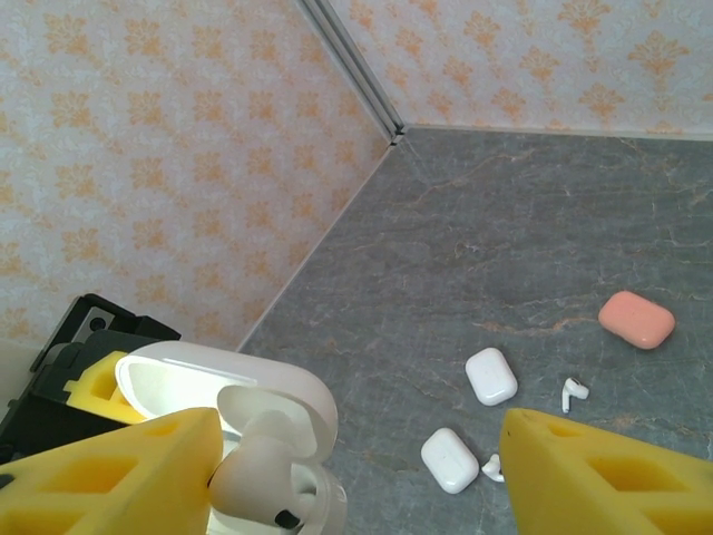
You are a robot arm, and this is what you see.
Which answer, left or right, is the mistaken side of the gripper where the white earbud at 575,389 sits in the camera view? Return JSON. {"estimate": "left"}
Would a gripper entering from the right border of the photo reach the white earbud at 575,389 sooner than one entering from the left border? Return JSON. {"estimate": "yes"}
